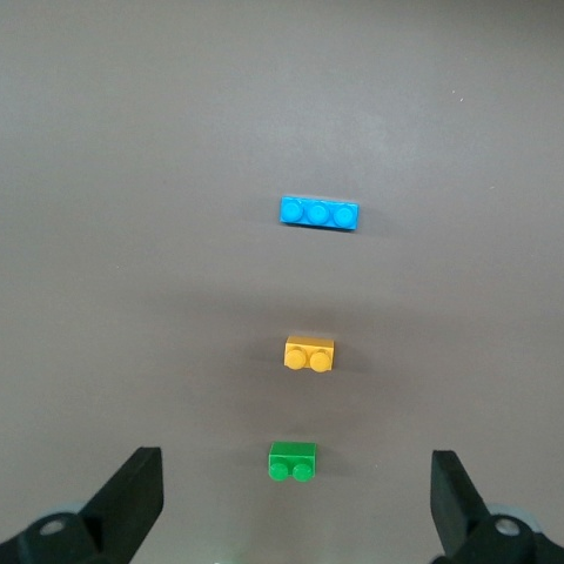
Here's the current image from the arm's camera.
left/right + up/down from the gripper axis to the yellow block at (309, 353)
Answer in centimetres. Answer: left by 1.4 cm, then down by 6.1 cm
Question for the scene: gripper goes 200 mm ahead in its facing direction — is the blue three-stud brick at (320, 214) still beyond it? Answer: yes
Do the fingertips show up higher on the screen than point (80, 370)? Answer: no
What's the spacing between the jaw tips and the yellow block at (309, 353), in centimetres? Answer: around 42.9 cm
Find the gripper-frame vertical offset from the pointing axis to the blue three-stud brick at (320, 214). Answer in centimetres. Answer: up by 11.5 cm
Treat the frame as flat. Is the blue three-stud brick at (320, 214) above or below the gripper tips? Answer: above
